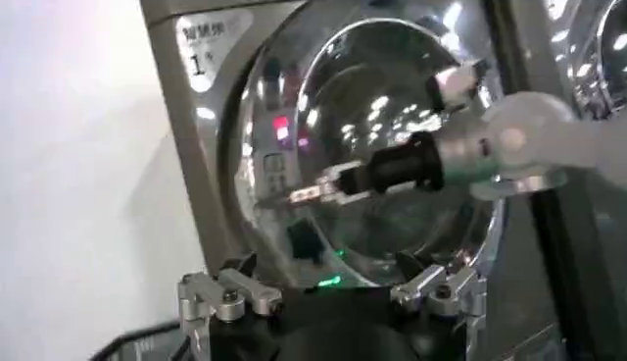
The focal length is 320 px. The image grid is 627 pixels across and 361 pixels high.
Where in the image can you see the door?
[392,128]

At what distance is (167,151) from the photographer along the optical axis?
94.1 cm
